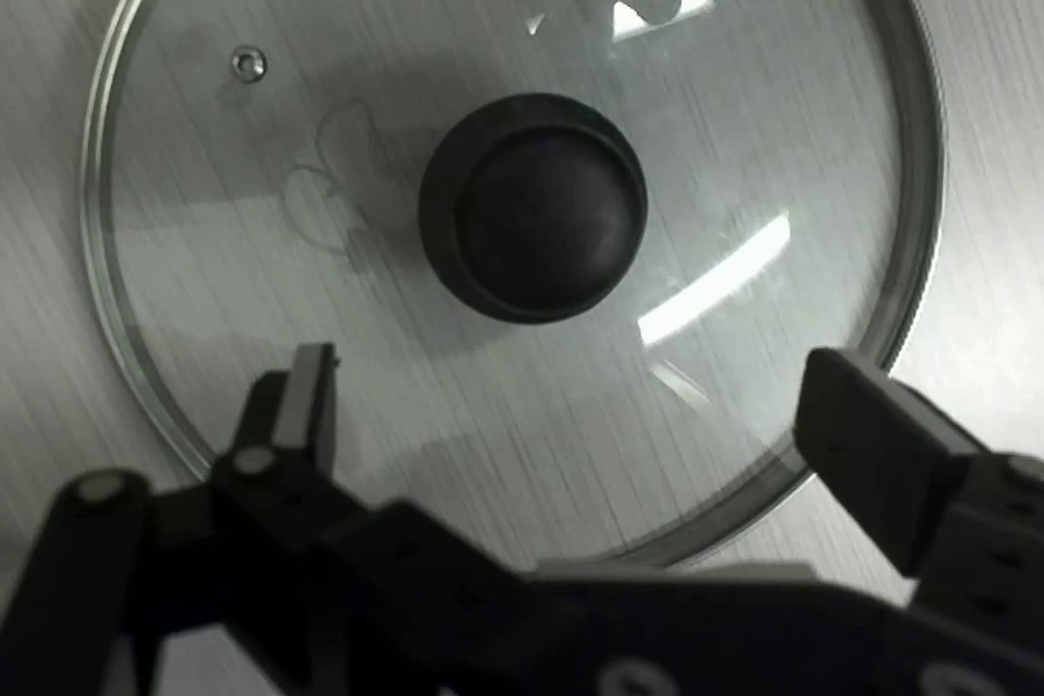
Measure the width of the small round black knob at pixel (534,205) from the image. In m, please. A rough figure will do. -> Close to 0.06 meters.
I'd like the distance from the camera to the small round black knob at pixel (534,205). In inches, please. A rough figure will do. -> I'd estimate 8 inches.
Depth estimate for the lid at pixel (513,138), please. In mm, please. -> Estimated at 198 millimeters.
